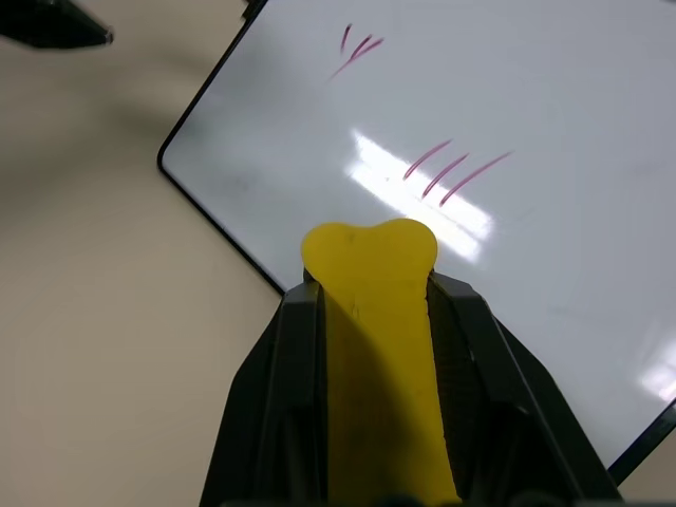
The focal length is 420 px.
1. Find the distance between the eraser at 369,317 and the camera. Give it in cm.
9.5 cm
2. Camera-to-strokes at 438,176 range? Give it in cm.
18.7 cm
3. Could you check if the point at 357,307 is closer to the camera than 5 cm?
No
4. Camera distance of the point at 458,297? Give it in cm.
8.2 cm
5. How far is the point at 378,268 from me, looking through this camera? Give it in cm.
10.0 cm
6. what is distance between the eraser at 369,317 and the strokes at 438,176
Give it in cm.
11.1 cm
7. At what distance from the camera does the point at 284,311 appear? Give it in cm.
8.2 cm
